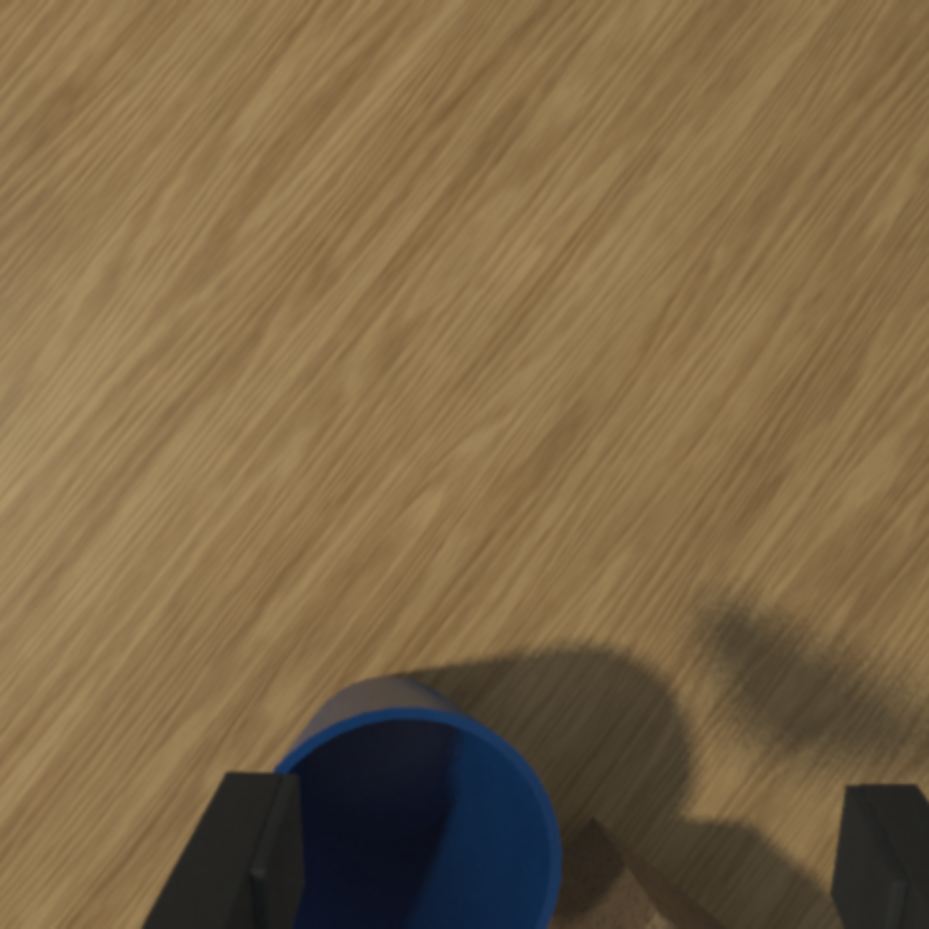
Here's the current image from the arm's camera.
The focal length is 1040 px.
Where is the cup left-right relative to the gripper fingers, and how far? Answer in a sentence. The sideways correction needed to align the end effector with the cup is 43 mm left.
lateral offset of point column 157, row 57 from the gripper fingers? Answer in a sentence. Taken left-right from the claw, point column 157, row 57 is located 129 mm left.
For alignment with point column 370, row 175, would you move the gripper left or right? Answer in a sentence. Horizontally, point column 370, row 175 is offset from the gripper to the left.
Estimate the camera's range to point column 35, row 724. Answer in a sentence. Looking through the camera, point column 35, row 724 is about 342 mm away.
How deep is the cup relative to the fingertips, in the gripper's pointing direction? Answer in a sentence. The forward distance from the fingertips along the approach axis to the cup is 168 mm.
